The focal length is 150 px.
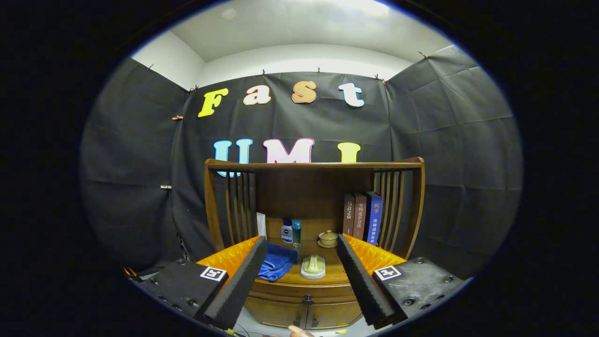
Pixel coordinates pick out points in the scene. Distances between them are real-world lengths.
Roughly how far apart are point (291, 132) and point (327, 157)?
33.9 cm

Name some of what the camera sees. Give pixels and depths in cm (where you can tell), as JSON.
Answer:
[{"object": "drawer", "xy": [304, 289]}, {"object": "bottle", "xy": [287, 231], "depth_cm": 62.3}, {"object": "cabinet doors", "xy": [299, 316]}, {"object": "blue cloth", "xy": [279, 263], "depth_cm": 38.8}]

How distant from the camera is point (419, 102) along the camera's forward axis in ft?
2.63

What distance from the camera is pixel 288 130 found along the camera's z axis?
1098 millimetres

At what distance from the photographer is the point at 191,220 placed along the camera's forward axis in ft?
3.32

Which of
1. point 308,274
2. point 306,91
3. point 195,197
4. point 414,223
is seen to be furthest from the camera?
point 306,91

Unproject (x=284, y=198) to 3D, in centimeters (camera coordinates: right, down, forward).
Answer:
(-8.5, 12.4, 68.2)

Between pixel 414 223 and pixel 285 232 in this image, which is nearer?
pixel 414 223

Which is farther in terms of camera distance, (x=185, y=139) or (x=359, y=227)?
(x=185, y=139)

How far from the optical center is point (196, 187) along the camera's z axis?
3.378 ft

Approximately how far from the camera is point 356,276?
2.98 inches

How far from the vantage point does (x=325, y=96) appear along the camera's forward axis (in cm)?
116.4

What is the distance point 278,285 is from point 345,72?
195.5cm

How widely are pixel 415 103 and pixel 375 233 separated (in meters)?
1.17

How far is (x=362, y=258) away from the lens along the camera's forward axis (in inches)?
3.58

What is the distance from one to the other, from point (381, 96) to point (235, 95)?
4.548 feet

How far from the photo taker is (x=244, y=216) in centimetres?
54.1

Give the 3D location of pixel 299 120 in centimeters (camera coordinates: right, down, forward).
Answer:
(-3.0, -47.7, 111.2)
